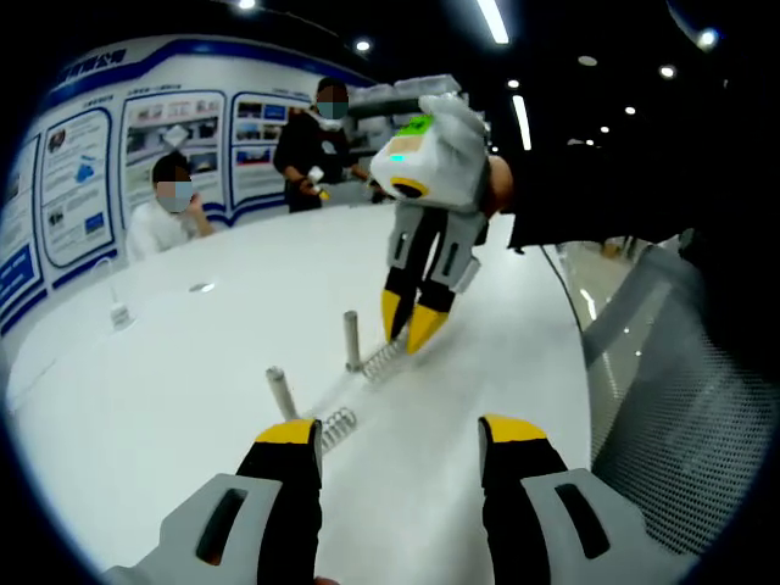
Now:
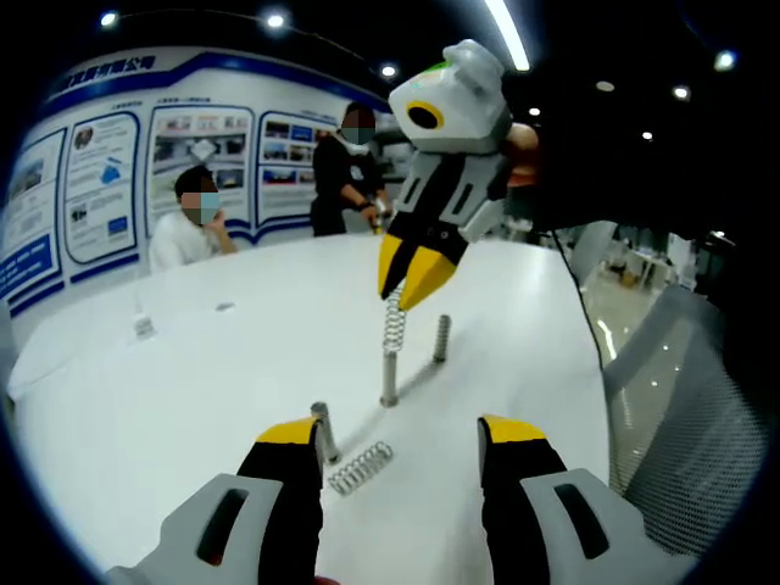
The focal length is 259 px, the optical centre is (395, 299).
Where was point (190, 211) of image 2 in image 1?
[165, 200]
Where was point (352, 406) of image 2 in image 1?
[319, 375]
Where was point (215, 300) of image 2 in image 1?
[190, 282]
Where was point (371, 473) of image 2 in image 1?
[334, 441]
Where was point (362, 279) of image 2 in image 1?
[334, 251]
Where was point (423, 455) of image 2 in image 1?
[391, 421]
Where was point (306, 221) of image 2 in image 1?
[281, 199]
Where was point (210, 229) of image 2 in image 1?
[186, 213]
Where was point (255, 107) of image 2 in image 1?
[227, 89]
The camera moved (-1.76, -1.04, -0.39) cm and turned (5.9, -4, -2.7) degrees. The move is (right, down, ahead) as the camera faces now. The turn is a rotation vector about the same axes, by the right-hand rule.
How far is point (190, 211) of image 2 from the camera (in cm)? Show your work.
In image 1: (165, 200)
Lens distortion: too large to triangulate
Depth by eye ≈ 85.5 cm
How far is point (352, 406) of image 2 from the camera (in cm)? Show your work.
In image 1: (319, 375)
Lens distortion: too large to triangulate
Depth by eye ≈ 22.5 cm
